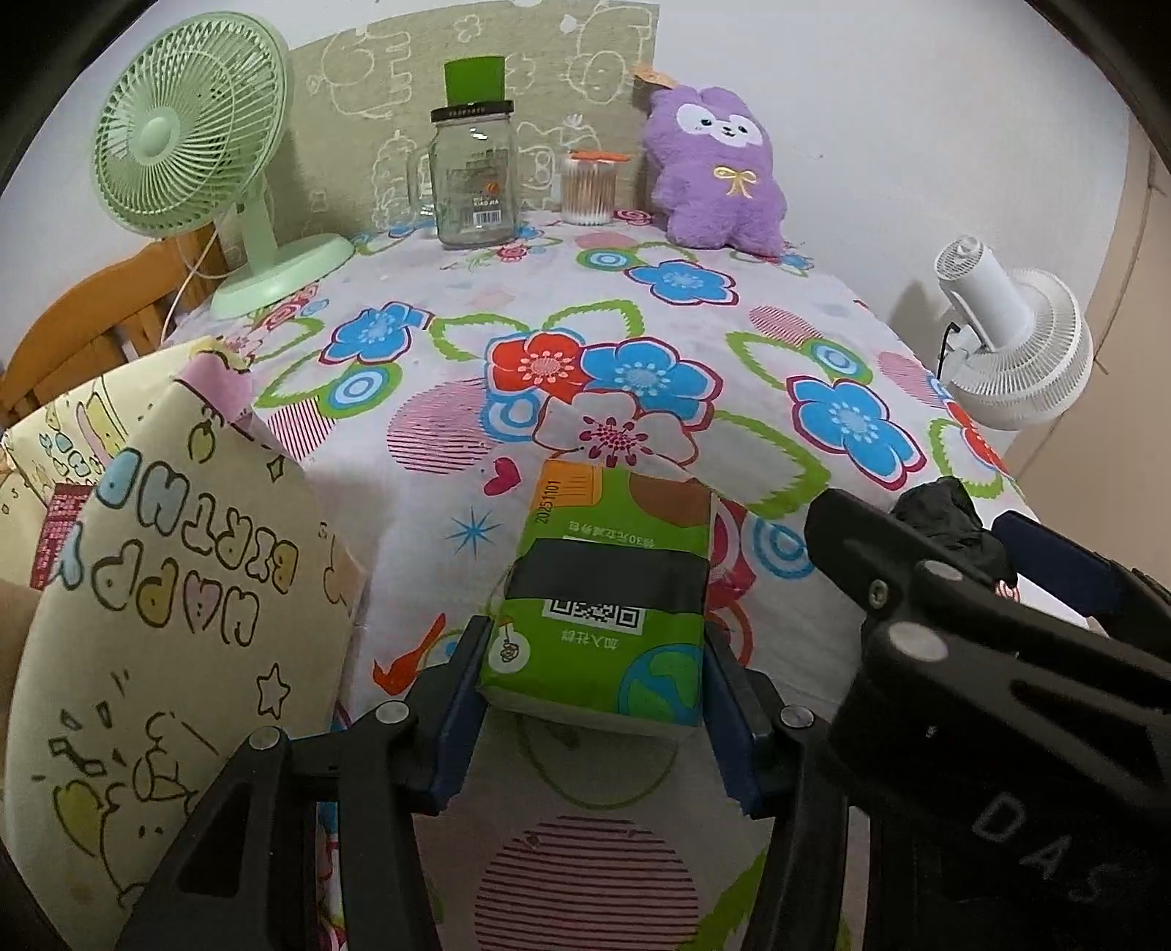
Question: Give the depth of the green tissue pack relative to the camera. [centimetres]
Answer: 10.4 cm

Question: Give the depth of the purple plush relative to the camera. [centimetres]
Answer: 32.1 cm

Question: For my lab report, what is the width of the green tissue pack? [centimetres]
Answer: 4.9 cm

